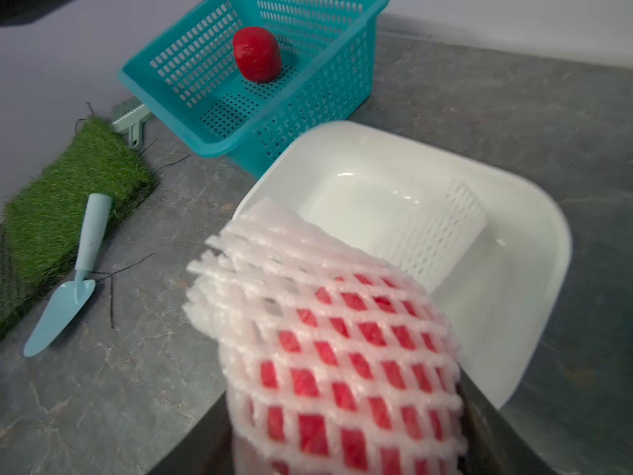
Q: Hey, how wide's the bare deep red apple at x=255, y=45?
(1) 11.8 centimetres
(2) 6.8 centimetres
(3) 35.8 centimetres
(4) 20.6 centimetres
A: (2)
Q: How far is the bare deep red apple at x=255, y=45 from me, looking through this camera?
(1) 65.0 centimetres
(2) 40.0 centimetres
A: (2)
